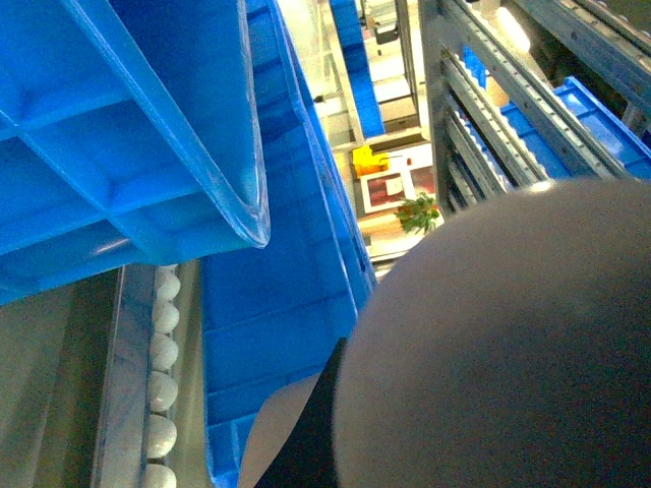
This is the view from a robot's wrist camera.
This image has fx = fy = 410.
**Question:** Checking: how far is the spot at (285,74) from my camera right now? Report lengths in millimetres. Answer in a sentence.
**Answer:** It's roughly 604 millimetres from the lens.

**Question:** How much is the distance from the spot at (472,344) to the roller track at (161,386)? Report lengths in millimetres. Tell me briefly.
**Answer:** ~329 millimetres

**Question:** Give me the range from the camera to the roller track at (161,386). Report lengths in millimetres. Tell me briefly.
**Answer:** Depth: 330 millimetres.

**Question:** Is the spot at (230,455) at a shallower depth than the spot at (472,344)? (Y/N)
**Answer:** N.

**Question:** Can you tell if the spot at (466,128) is closer to the camera than the spot at (324,244)? (Y/N)
**Answer:** N.

